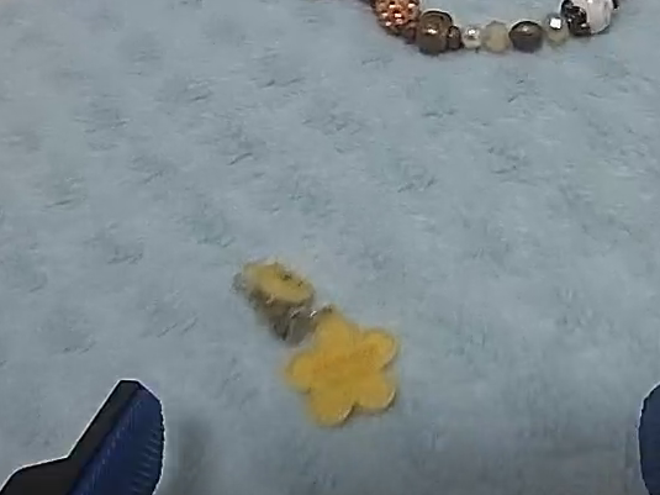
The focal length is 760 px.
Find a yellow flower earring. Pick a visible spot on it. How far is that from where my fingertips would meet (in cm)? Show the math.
Where the fingertips would meet: at (407, 424), depth ≈ 12.9 cm
Yellow flower earring: at (346, 362), depth ≈ 13.8 cm
Forward = object depth - fingertip depth = 13.8 - 12.9 = 0.9 cm
Right of the fingertips ≈ -1.1 cm
Down from the fingertips ≈ -1.0 cm
Straight-line distance = √(forward² + right² + down²) = √(0.9² + (-1.1)² + (-1.0)²) = 1.7 cm
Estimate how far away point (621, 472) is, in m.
0.123
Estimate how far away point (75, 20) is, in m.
0.198
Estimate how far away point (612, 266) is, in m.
0.143
